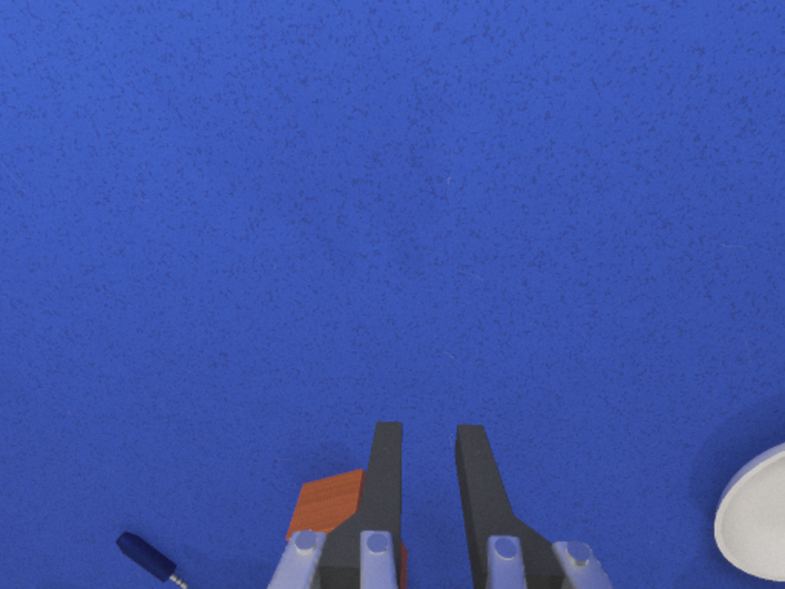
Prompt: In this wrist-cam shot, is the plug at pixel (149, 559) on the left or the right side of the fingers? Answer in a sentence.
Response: Horizontally, the plug at pixel (149, 559) is offset from the gripper to the left.

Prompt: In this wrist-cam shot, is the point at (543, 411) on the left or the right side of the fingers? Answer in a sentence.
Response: Horizontally, the point at (543, 411) is offset from the gripper to the right.

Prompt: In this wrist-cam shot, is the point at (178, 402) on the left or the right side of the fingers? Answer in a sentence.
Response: Horizontally, the point at (178, 402) is offset from the gripper to the left.

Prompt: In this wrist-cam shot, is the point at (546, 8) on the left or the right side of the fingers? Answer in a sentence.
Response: Horizontally, the point at (546, 8) is offset from the gripper to the right.

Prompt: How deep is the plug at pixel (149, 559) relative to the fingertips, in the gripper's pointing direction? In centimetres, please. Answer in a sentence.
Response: Along the gripper's pointing direction, the plug at pixel (149, 559) lies ahead of the fingertips by 5.5 centimetres.

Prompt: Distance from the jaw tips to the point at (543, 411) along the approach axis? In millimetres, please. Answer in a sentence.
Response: The approach-axis offset between the TCP and the point at (543, 411) is 58 millimetres.

